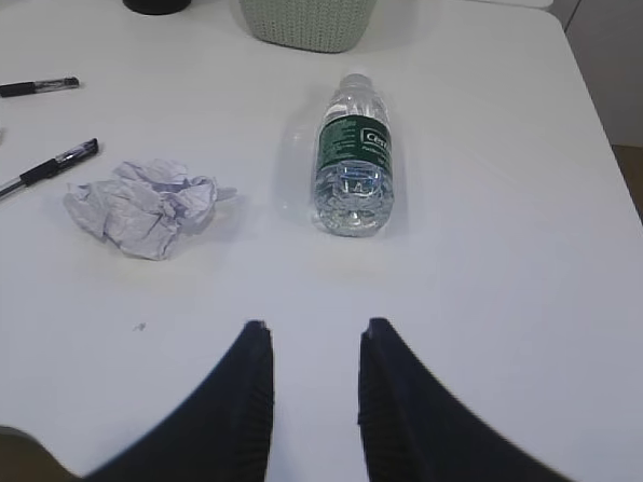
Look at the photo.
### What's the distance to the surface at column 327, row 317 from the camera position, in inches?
15

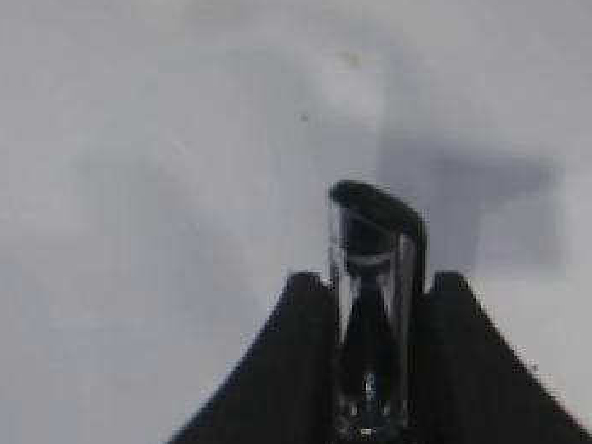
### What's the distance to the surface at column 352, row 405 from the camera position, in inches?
4

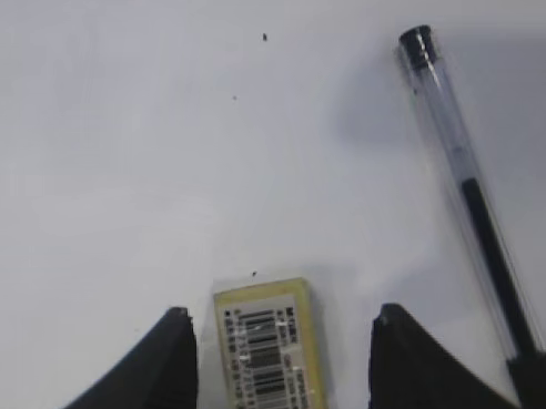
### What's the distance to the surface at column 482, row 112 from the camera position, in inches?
6

